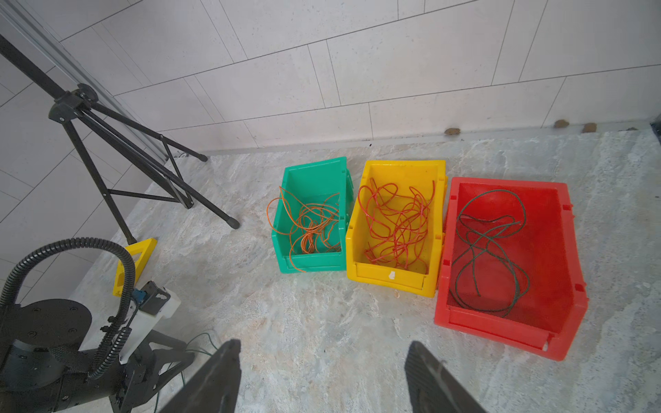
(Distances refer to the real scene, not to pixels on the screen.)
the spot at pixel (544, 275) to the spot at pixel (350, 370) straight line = 26.9 centimeters
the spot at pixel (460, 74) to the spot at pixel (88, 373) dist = 66.5 centimeters
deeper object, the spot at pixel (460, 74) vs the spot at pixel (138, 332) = The spot at pixel (460, 74)
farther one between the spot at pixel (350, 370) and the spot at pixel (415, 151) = The spot at pixel (415, 151)
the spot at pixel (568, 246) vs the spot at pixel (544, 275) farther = The spot at pixel (544, 275)
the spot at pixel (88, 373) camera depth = 26.8 centimeters
